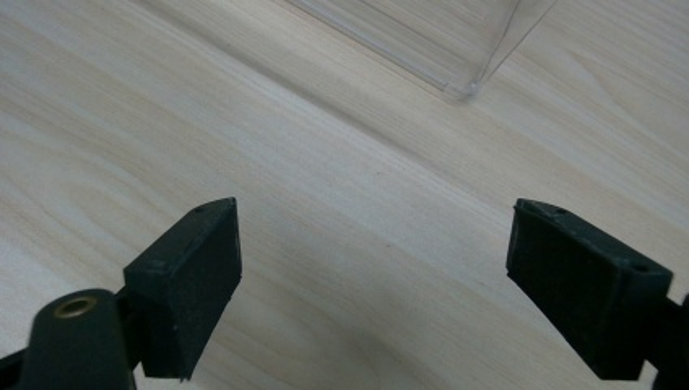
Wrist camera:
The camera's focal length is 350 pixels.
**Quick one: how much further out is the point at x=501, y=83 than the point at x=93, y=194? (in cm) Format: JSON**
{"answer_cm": 5.5}

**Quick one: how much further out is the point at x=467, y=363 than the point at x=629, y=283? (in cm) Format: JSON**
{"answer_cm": 6.5}

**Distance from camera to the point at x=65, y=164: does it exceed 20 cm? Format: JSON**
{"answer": false}

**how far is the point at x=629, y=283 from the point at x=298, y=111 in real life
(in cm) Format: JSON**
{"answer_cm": 12.3}

